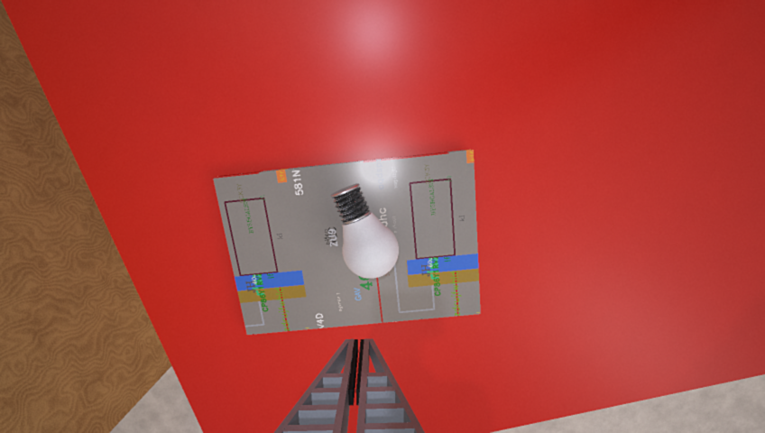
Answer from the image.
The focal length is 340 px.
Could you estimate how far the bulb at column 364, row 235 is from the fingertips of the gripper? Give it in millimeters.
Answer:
Around 125 millimeters to the bulb at column 364, row 235.
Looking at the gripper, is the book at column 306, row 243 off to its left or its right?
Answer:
It's left for the book at column 306, row 243.
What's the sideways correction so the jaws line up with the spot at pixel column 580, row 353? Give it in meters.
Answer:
I'd say 0.21 meters to the right.
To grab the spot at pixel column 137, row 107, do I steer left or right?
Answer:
Should be left.
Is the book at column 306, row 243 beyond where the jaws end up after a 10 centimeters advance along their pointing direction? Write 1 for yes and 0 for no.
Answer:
1
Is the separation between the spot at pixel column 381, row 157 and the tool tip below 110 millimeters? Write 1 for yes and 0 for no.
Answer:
0
